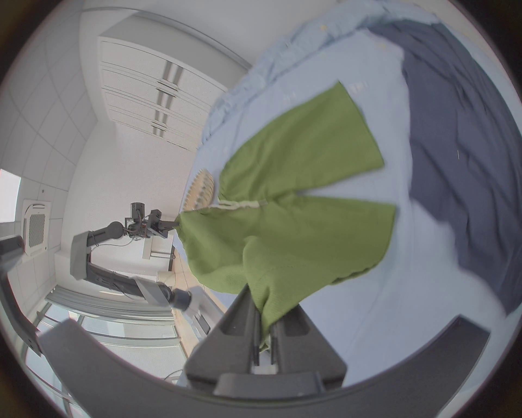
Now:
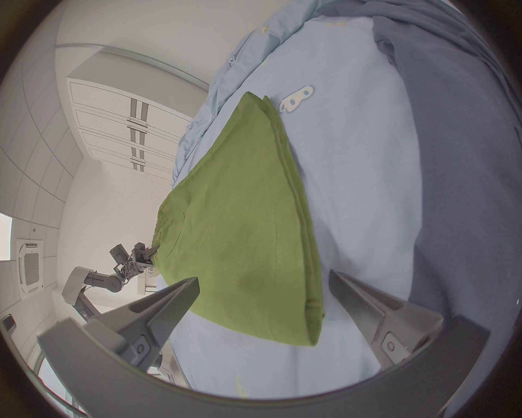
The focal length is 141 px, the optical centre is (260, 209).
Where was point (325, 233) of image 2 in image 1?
[377, 137]
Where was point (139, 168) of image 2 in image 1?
[159, 132]
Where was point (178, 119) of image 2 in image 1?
[211, 86]
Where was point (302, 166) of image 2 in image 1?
[364, 116]
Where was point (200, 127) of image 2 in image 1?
[248, 93]
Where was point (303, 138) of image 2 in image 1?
[363, 105]
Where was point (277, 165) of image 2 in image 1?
[353, 113]
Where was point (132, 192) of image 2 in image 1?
[148, 157]
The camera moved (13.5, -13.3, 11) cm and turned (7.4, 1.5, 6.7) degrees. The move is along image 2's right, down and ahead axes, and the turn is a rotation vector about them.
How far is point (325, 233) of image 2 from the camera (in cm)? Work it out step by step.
Same point in image 1: (377, 137)
Lens distortion: too large to triangulate
Depth ≈ 8.4 cm
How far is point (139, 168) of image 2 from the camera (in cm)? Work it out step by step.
Same point in image 1: (159, 132)
Lens distortion: too large to triangulate
Depth ≈ 177.2 cm
